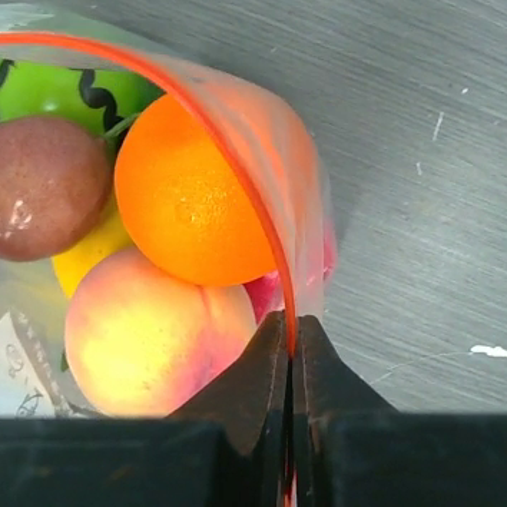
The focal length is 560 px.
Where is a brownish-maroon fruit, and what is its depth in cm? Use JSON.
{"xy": [35, 178], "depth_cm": 21.6}
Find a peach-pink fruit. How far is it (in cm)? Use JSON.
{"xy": [152, 335], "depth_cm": 20.6}
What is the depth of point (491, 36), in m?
0.317
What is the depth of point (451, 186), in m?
0.340
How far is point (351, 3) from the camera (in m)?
0.316
